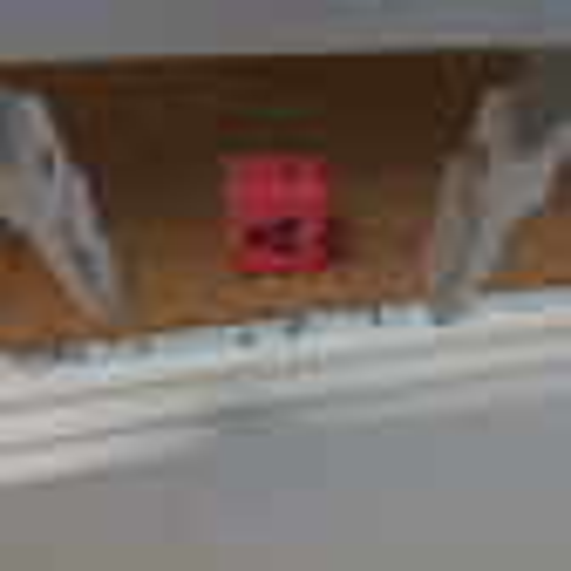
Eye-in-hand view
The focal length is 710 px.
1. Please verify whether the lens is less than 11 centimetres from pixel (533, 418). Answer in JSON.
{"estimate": false}
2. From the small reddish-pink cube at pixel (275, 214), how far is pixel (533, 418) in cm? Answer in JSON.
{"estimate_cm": 11}
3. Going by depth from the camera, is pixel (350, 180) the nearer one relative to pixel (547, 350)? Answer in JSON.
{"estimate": false}
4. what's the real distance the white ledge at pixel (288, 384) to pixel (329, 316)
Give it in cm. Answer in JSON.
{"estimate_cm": 3}
